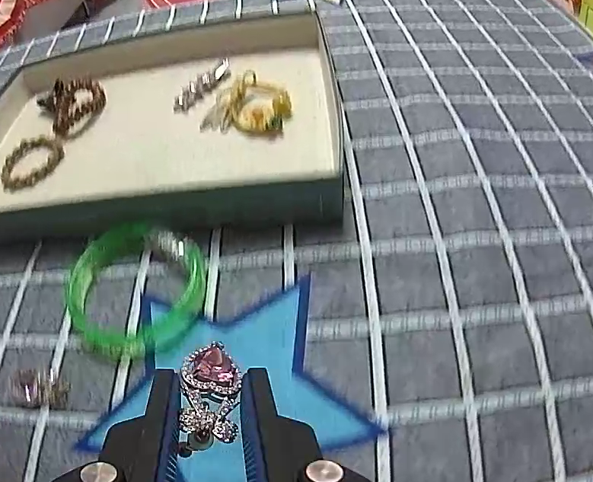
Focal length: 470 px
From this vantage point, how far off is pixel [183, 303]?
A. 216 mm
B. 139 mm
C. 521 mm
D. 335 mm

A

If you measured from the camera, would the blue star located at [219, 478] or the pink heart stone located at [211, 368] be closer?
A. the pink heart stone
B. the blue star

A

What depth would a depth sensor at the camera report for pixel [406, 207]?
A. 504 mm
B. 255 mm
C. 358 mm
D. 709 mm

B

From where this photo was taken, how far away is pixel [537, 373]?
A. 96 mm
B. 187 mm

B

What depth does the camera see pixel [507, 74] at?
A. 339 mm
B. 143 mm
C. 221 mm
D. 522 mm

A

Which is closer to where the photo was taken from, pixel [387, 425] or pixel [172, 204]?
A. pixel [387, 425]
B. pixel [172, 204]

A

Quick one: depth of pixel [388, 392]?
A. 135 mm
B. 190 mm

B

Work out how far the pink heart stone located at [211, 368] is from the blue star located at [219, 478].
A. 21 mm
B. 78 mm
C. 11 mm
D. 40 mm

B

